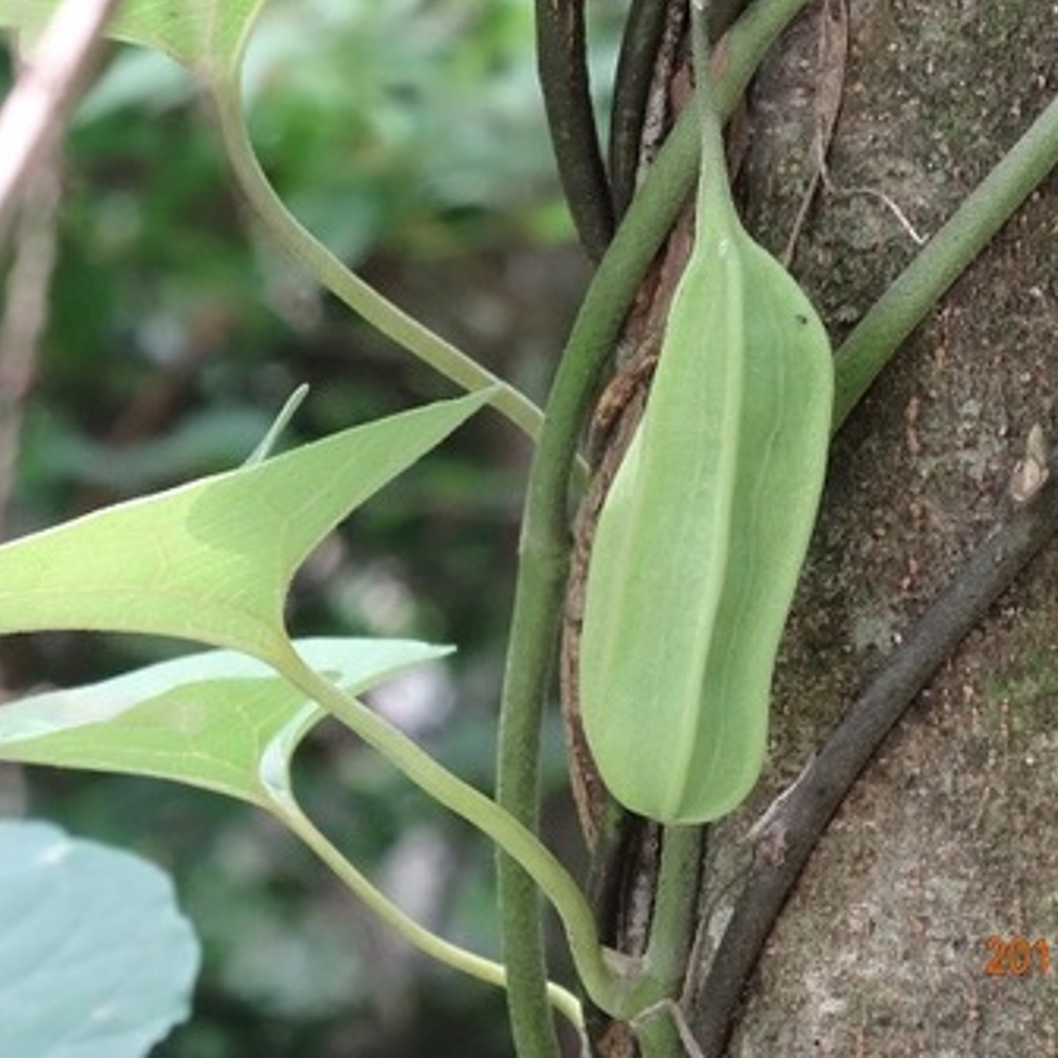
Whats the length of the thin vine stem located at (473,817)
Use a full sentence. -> The longest side of the thin vine stem located at (473,817) is approximately 5.4 centimetres.
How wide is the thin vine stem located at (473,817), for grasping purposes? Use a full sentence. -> A grasp on the thin vine stem located at (473,817) requires a jaw opening of about 0.3 centimetres.
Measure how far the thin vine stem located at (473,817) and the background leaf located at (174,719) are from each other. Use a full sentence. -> The Euclidean distance from the thin vine stem located at (473,817) to the background leaf located at (174,719) measures 5.8 centimetres.
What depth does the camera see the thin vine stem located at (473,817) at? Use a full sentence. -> Measured from the camera, the thin vine stem located at (473,817) is 36.4 centimetres away.
